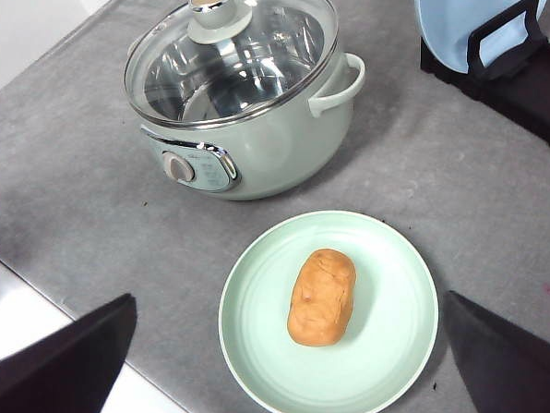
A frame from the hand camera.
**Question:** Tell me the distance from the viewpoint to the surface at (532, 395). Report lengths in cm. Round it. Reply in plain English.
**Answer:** Looks like 8 centimetres.

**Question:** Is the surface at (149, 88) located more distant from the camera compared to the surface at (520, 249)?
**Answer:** Yes.

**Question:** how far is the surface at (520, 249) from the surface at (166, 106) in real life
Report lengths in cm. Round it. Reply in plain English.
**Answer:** About 40 centimetres apart.

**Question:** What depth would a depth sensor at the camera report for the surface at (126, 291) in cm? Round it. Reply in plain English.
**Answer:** I'd estimate 47 centimetres.

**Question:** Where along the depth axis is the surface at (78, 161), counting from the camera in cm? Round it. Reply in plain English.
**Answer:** The surface at (78, 161) sits about 62 centimetres away.

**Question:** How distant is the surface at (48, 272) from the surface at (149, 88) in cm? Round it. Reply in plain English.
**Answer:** They're about 25 centimetres apart.

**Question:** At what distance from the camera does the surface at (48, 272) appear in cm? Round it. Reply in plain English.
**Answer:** 51 centimetres or so.

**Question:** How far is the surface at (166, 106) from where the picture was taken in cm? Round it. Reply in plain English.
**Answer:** The surface at (166, 106) sits about 49 centimetres away.

